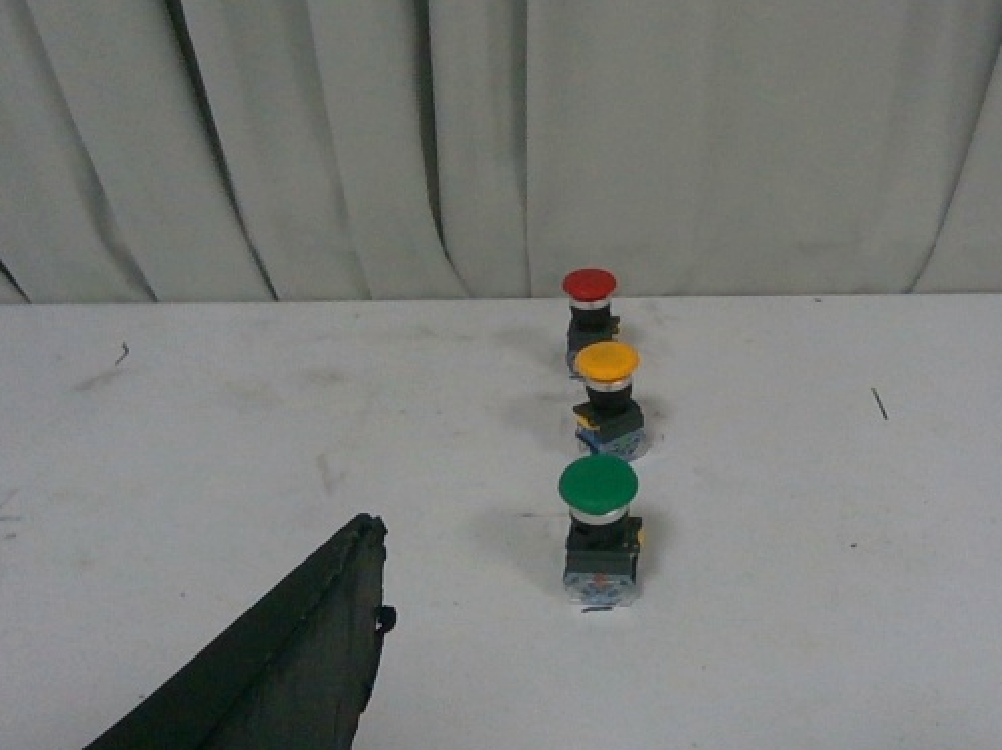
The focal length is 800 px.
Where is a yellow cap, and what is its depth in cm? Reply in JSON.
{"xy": [602, 362], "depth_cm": 48.4}
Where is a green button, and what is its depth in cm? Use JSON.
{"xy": [598, 483], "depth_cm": 38.5}
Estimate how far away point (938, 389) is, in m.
0.582
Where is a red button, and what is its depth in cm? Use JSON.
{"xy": [588, 286], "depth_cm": 57.1}
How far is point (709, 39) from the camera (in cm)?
56.9
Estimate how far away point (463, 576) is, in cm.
43.8
